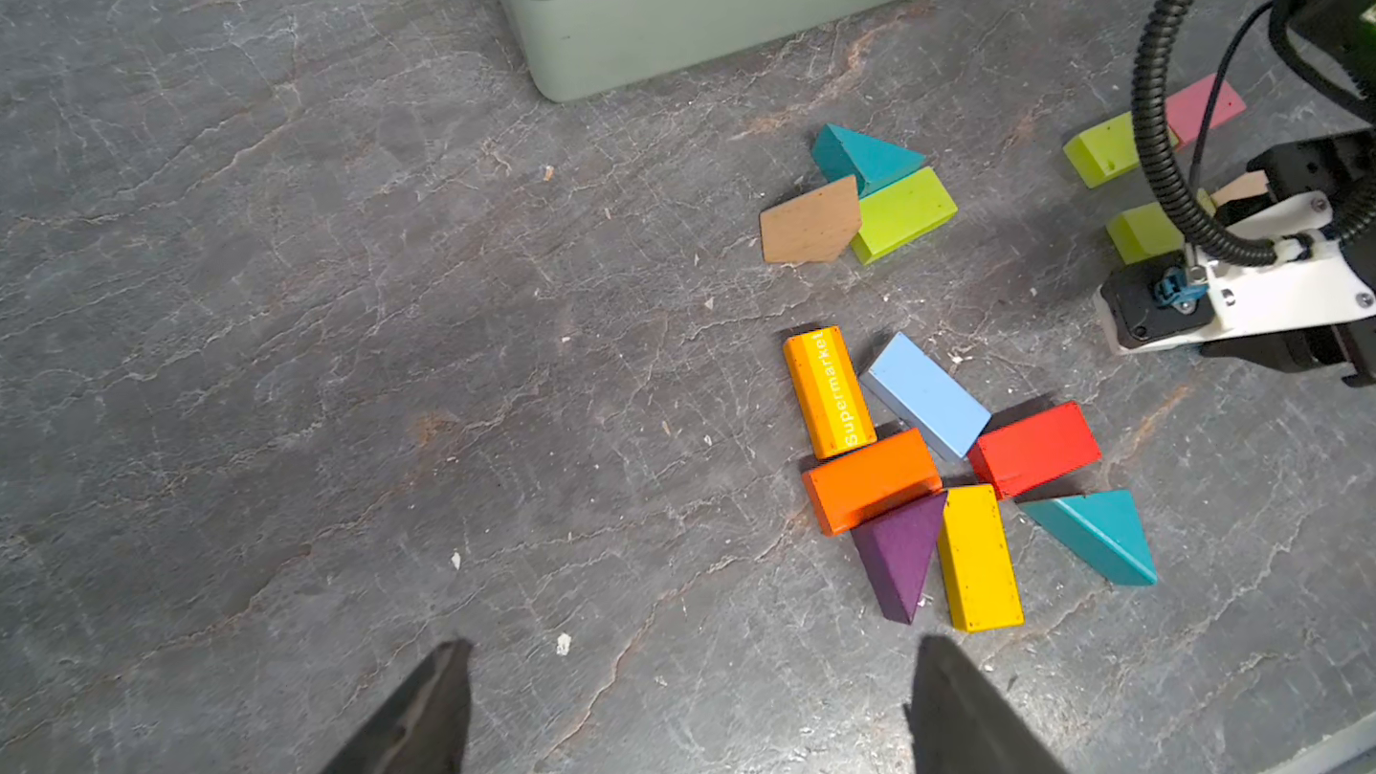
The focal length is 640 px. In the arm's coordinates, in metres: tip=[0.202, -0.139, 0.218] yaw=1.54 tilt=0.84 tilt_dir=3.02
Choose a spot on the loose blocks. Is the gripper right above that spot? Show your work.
Loose blocks: pixel (929, 392)
Where the gripper would land: (643, 621)
Offset right in the image: about 0.141 m
Offset up in the image: about 0.098 m
Image right, in the arm's axes = (cos(yaw), sin(yaw)) = (cos(1.54), sin(1.54)) = (0.031, 1.000)
Image up, in the arm's axes = (-sin(yaw), cos(yaw)) = (-1.000, 0.031)
Move = offset right * image right + offset up * image up = 0.141 * (0.031, 1.000) + 0.098 * (-1.000, 0.031) = (-0.094, 0.144) m
New position = tip + move = (0.202, -0.139) + (-0.094, 0.144) = (0.108, 0.005) m
Distance to move = sqrt((-0.094)^2 + 0.144^2) = 0.172 m
Lined up (within 0.02 m)? 0.172 >= 0.02, so no
